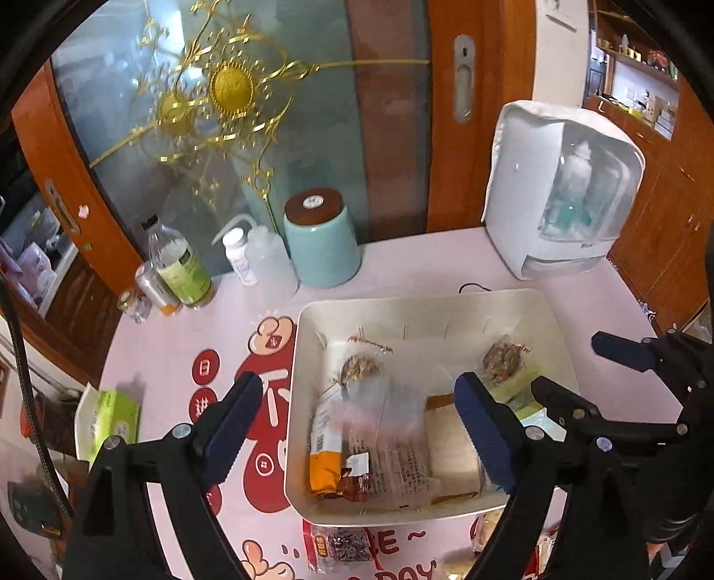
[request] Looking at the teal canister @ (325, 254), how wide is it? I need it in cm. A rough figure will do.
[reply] About 10 centimeters.
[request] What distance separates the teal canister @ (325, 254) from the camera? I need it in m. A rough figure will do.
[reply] About 0.40 meters.
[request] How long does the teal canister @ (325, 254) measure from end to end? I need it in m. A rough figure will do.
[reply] About 0.16 meters.
